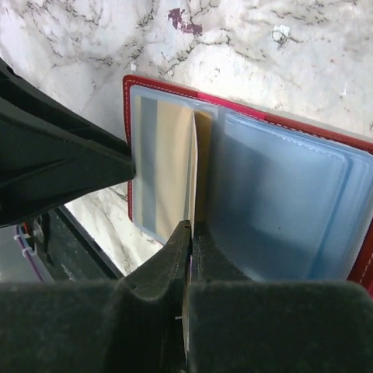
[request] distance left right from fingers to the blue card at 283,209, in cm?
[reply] right by 3.8 cm
